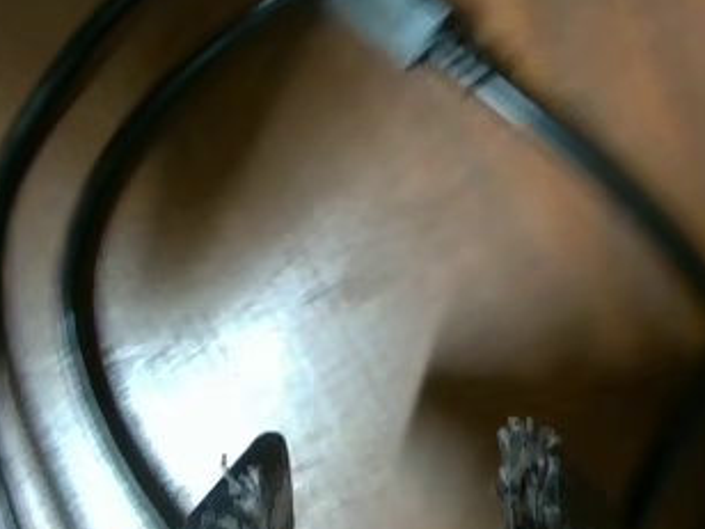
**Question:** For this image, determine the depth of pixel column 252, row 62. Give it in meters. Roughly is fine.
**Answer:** 0.13

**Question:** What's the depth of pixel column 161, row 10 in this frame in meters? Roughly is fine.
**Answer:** 0.13

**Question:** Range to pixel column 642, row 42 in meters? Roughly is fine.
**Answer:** 0.11

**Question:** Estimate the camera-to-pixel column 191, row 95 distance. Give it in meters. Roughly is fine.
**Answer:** 0.13

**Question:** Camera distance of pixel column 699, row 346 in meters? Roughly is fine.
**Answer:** 0.11

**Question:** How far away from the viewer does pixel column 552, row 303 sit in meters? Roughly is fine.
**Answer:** 0.12

